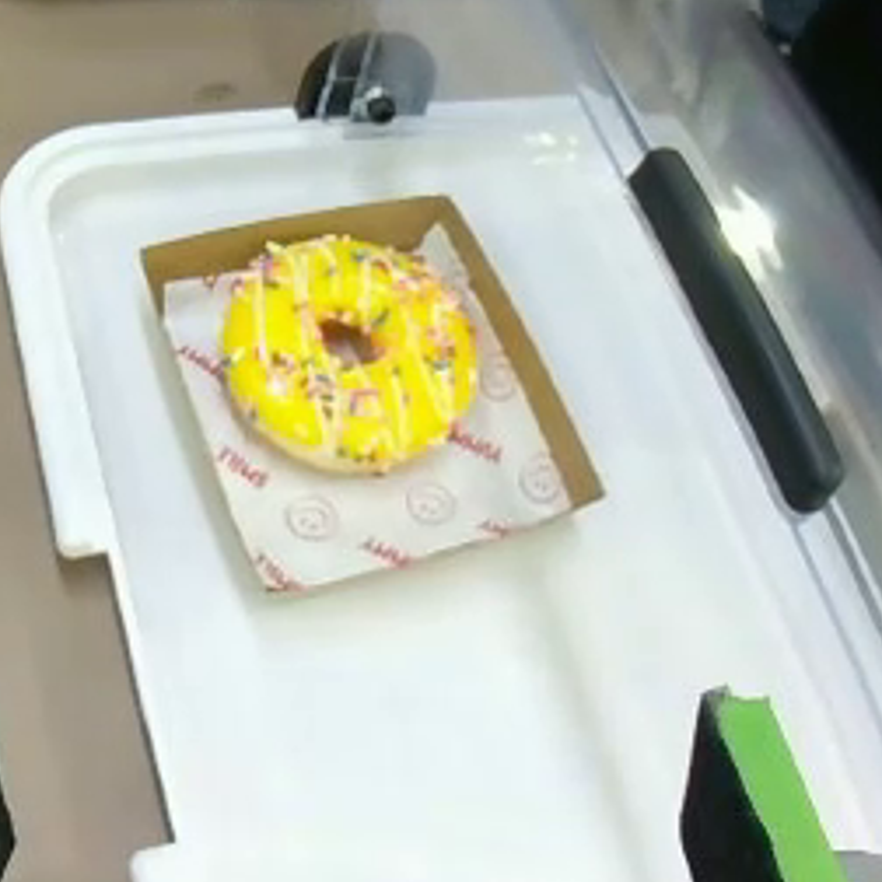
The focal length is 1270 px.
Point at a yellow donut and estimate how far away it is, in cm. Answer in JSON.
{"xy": [358, 418], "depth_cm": 43.8}
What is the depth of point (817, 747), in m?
0.427
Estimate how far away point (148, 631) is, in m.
0.397
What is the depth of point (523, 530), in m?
0.452
